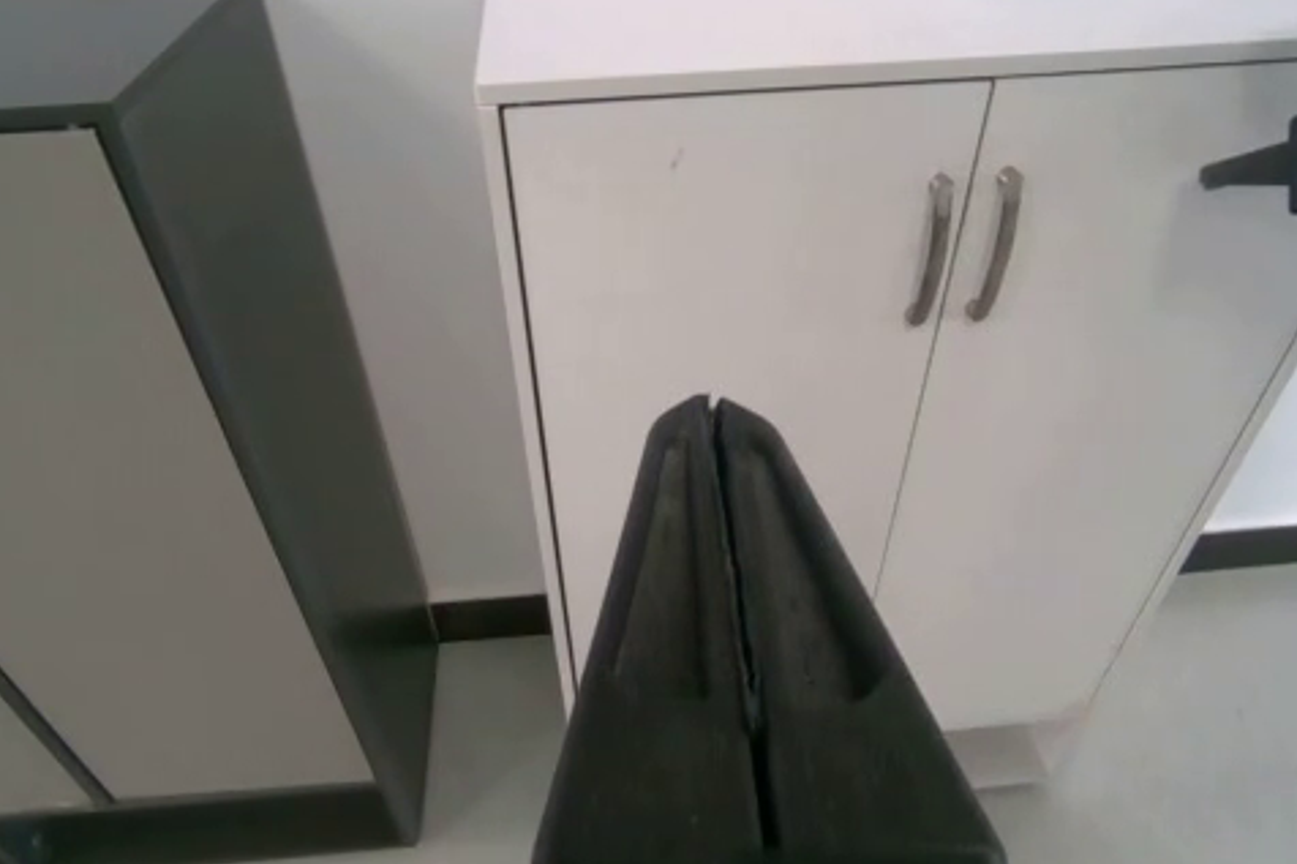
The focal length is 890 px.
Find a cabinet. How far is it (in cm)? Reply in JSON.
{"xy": [726, 265], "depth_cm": 53.4}
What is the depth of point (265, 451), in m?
0.631
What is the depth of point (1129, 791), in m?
1.015
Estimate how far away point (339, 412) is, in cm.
81.7
